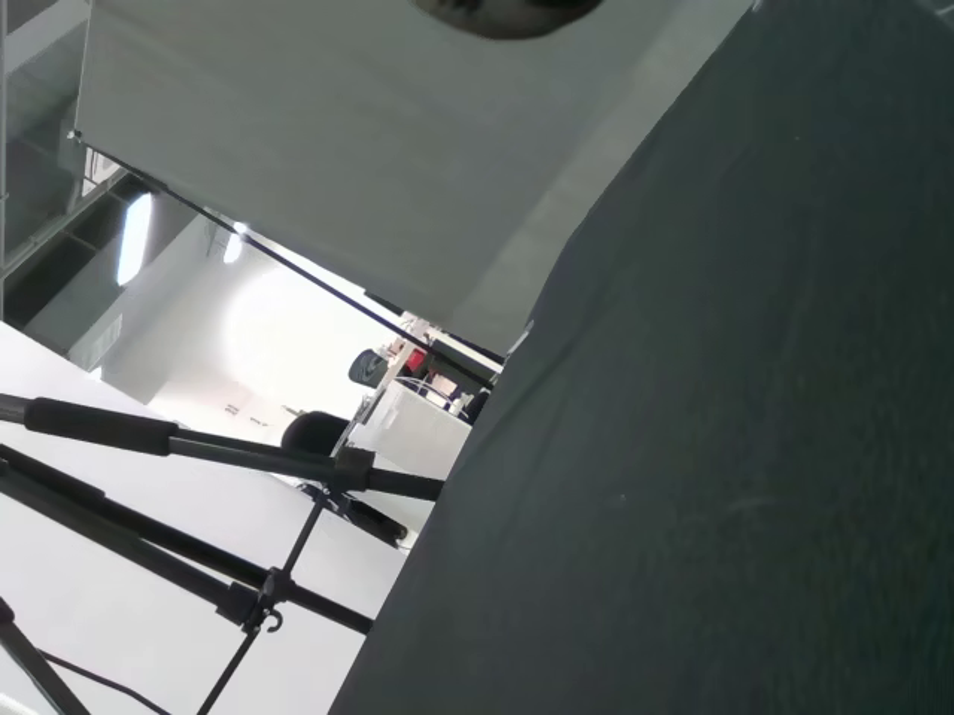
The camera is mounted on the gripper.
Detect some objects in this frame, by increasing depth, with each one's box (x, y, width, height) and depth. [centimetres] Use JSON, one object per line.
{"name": "black tripod", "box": [0, 395, 443, 320], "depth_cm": 89.1}
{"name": "white desk", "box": [0, 325, 404, 390], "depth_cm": 231.5}
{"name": "black office chair", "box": [349, 349, 39, 40], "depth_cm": 654.6}
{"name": "ceiling light", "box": [116, 194, 36, 92], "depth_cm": 707.5}

